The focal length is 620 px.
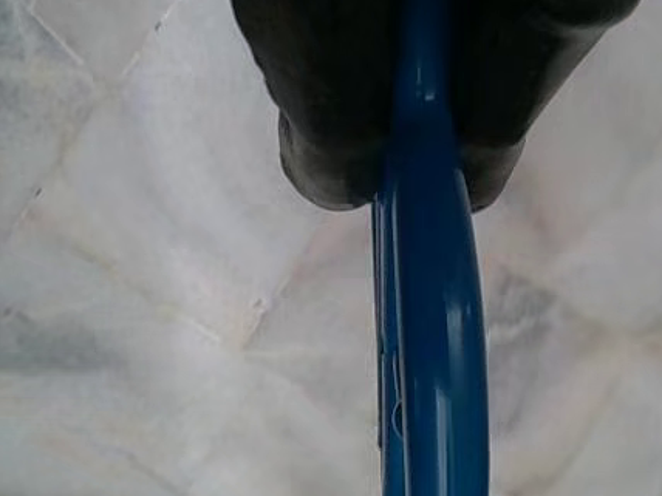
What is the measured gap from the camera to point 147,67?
66.9 centimetres

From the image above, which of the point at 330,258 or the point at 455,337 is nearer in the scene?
the point at 455,337

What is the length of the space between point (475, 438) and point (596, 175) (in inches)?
27.98

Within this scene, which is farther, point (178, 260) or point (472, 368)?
point (178, 260)

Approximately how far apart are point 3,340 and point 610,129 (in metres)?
0.73

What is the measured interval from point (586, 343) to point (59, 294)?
63.1 cm

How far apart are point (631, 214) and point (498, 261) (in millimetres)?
175

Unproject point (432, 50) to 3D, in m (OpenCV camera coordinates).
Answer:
(0.011, -0.022, 0.067)

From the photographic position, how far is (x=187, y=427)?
756mm

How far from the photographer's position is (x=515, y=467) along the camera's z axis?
0.79 metres

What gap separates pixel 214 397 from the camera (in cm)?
74.8

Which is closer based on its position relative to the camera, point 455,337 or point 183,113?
point 455,337

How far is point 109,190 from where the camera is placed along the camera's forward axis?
27.38 inches

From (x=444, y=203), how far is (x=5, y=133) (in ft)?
2.36

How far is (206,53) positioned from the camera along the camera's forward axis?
668 millimetres

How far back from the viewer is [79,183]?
69.3 cm

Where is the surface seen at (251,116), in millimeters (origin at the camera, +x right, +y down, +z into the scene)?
(-86, -144, 683)

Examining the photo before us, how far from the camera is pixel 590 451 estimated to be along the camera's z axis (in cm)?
78.9

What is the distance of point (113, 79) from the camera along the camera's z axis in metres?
0.67

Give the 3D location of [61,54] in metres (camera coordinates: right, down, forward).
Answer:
(-0.280, -0.202, 0.665)
